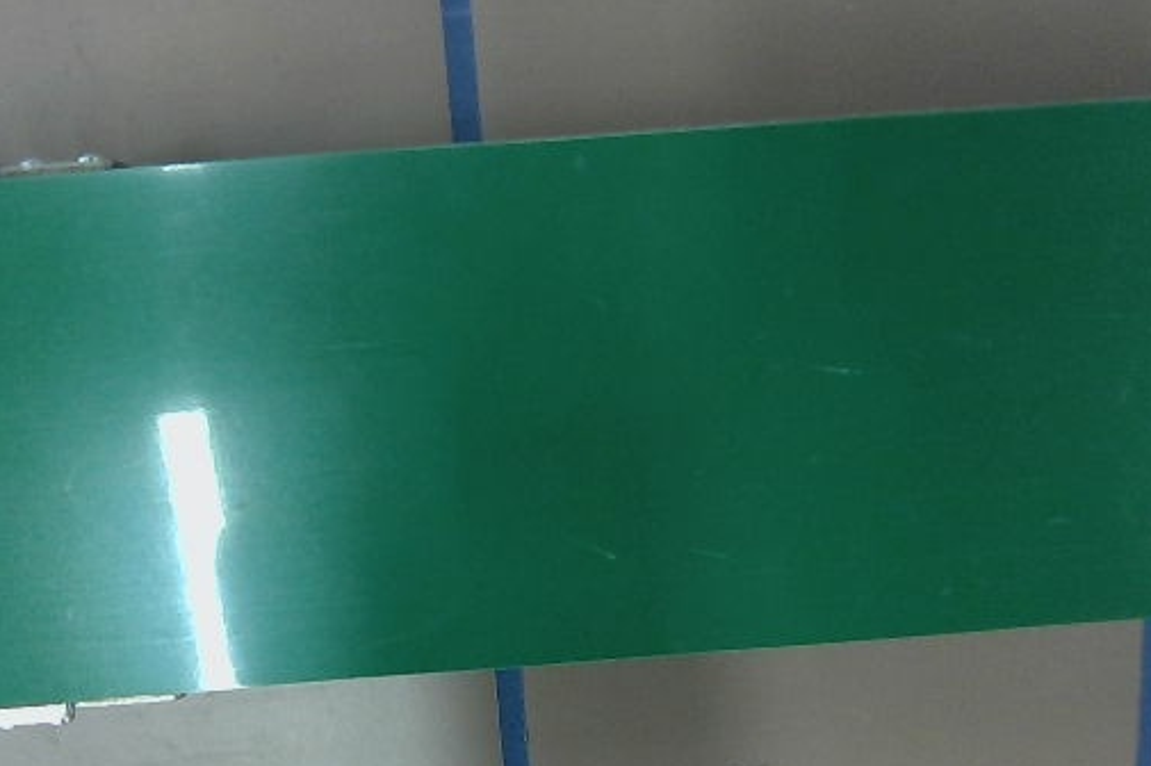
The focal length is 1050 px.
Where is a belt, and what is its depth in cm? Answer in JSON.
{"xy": [470, 413], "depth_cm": 30.5}
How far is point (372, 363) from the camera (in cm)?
30.2
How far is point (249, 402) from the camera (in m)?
0.303
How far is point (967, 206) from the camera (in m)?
0.299
